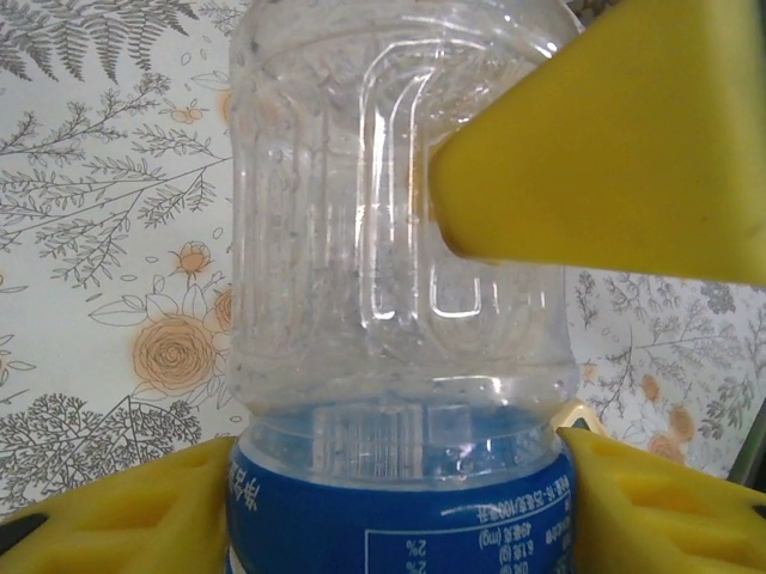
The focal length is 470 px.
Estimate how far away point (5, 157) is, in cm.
24.2
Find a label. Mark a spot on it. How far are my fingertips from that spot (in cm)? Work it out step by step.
Where the fingertips would meet: at (396, 458), depth: about 9.4 cm
Label: at (291, 526), depth: about 6.4 cm
Ahead = object depth - fingertip depth = 6.4 - 9.4 = -3.0 cm
Right of the fingertips: about -1.5 cm
Down from the fingertips: about -0.1 cm
Total distance = sqrt(ahead^2 + right^2 + down^2) = sqrt((-3.0)^2 + (-1.5)^2 + (-0.1)^2) = 3.4 cm
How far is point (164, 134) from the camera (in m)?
0.29
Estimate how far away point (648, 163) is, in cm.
5.0
